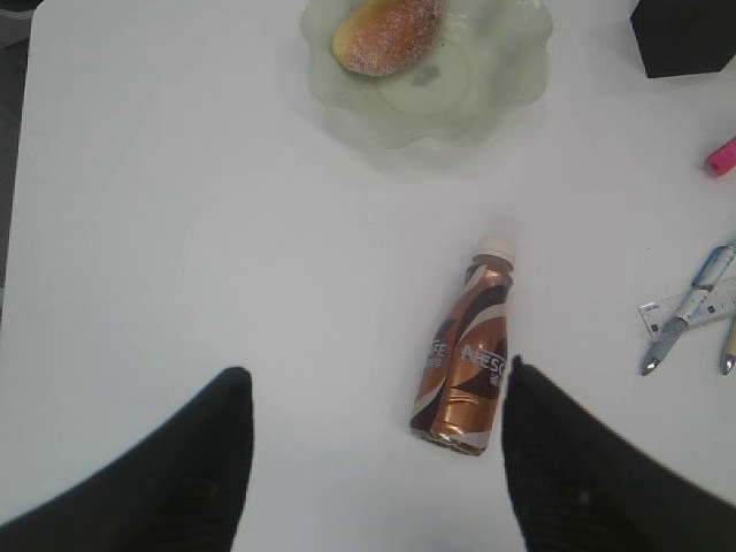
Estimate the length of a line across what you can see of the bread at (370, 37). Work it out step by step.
Physical size ~ 9.3 cm
Edge pixels: (334, 37), (436, 37)
Size in pixels = 436 - 334 = 102 px
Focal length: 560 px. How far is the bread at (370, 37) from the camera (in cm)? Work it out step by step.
Distance = focal length * physical size / size in pixels = 560 * 9.3 / 102 = 51.1 cm
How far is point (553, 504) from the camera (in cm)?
9.4
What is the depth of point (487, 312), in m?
0.424
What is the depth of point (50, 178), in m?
0.514
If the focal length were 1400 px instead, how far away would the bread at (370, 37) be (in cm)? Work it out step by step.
Distance = focal length * physical size / size in pixels = 1400 * 9.3 / 102 = 127.6 cm
